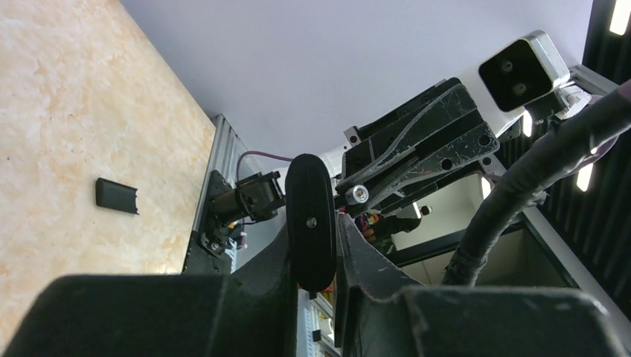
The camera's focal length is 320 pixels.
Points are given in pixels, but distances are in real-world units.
how far apart pixel (583, 312) and pixel (460, 124)
Approx. 21.2 cm
how far is it pixel (262, 101) to pixel (207, 242)
Approx. 41.4 cm
What is the distance between the camera and pixel (460, 124)?
Approx. 22.5 cm
Find the depth of pixel (145, 251).
Approx. 44.4 cm
distance from camera to pixel (583, 312)?
Approx. 3.2 cm
